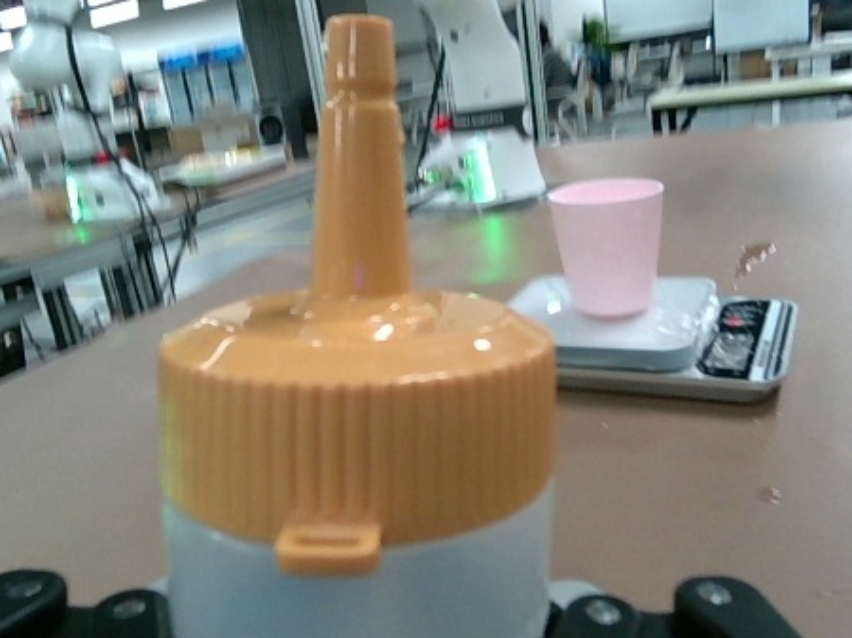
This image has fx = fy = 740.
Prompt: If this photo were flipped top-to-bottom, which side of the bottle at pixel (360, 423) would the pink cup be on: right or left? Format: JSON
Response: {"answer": "right"}

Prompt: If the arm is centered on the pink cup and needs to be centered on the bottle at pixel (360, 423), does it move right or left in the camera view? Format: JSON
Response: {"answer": "left"}

